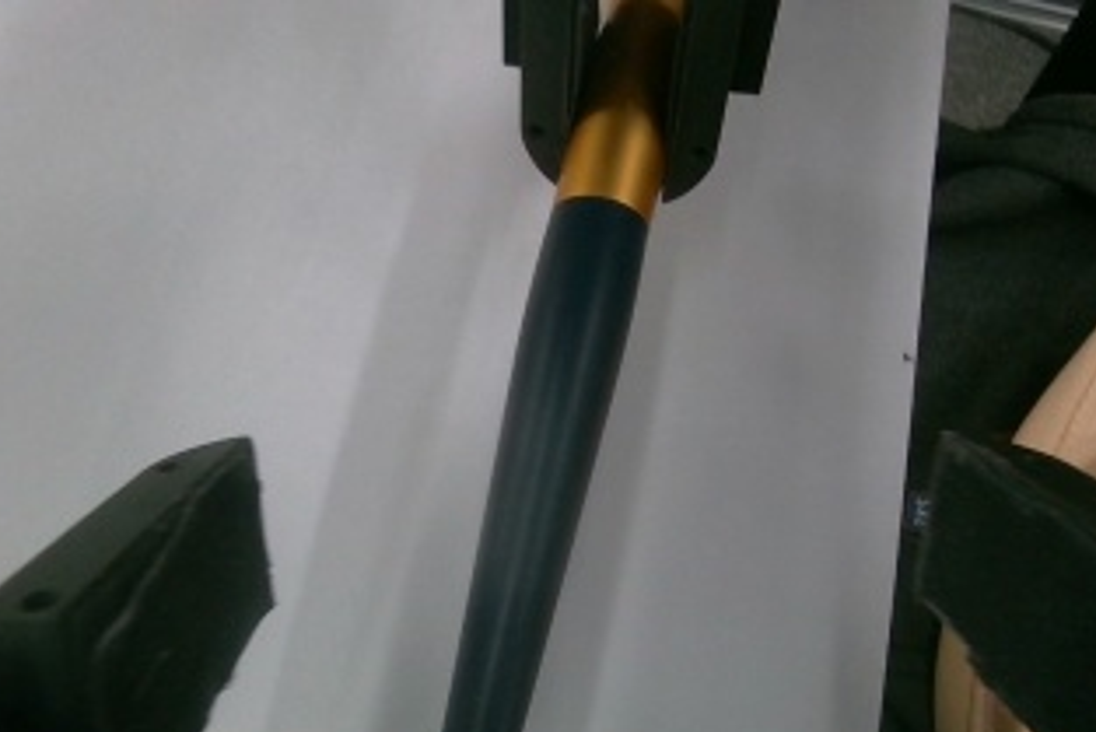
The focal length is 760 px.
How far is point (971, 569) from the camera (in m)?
0.084
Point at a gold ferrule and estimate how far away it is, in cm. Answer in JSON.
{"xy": [614, 166], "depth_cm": 12.3}
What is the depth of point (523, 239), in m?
0.188
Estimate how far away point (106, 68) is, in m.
0.194
